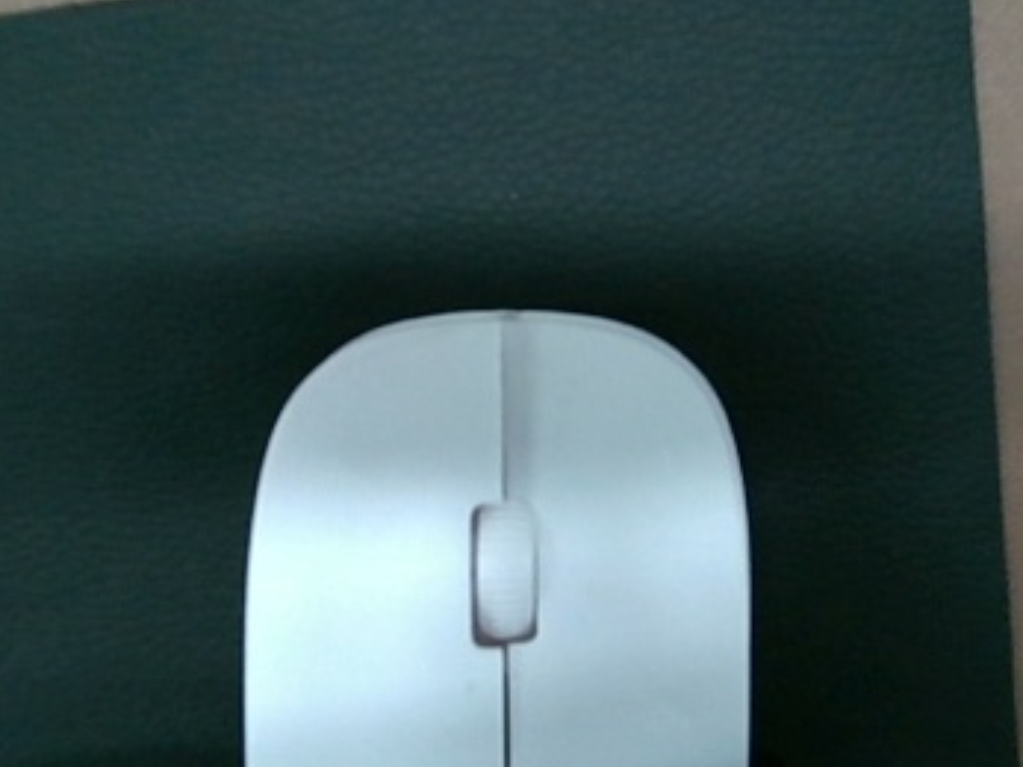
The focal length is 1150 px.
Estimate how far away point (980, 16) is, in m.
0.142
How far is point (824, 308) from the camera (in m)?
0.146
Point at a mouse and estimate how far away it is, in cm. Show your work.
Pixel: (499, 641)
Endpoints: (246, 690), (747, 690)
Apparent size = 747 − 246 = 501 px
Real size ≈ 5.8 cm
Depth = focal length × real size ÷ apparent size = 1150 × 5.8 ÷ 501 = 13.3 cm
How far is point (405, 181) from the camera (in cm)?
14.2
